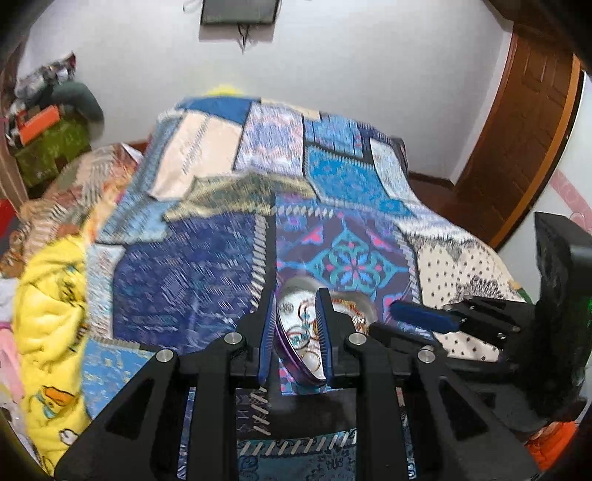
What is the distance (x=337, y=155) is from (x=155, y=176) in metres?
0.474

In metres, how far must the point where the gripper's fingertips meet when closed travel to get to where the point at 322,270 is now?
0.126

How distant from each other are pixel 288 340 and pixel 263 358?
0.109 meters

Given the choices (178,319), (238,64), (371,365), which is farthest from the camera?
(238,64)

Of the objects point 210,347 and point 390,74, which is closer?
point 210,347

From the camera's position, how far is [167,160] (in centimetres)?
41.0

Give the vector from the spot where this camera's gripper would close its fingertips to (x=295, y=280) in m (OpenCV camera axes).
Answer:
(-0.002, 0.007, 0.093)

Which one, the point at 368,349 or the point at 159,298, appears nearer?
the point at 368,349

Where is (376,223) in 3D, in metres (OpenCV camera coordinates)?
(0.120, -0.022, 0.331)

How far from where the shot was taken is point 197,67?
92.9 cm

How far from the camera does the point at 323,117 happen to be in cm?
69.4

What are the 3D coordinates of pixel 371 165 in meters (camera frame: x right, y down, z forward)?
(0.225, -0.222, 0.641)

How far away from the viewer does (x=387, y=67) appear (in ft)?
3.531

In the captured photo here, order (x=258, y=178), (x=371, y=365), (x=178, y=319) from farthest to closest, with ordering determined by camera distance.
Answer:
(x=258, y=178) → (x=178, y=319) → (x=371, y=365)

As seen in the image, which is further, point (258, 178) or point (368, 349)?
point (258, 178)

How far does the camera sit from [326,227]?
0.977 feet

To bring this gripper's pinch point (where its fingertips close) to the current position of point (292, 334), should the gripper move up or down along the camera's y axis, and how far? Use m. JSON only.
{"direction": "down", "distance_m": 0.047}

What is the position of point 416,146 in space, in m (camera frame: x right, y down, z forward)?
(0.972, -0.751, 1.565)

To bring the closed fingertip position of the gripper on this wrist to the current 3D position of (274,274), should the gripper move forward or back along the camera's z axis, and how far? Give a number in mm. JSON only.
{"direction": "forward", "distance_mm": 105}

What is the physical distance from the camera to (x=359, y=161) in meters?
0.630

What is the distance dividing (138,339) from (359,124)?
32.68 inches

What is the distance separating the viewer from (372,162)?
0.647 m

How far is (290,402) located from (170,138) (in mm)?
548

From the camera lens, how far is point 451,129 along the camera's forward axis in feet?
4.766

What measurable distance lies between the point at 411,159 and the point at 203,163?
1749mm

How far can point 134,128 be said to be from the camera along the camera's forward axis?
106.4cm

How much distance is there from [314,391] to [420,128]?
1.876m
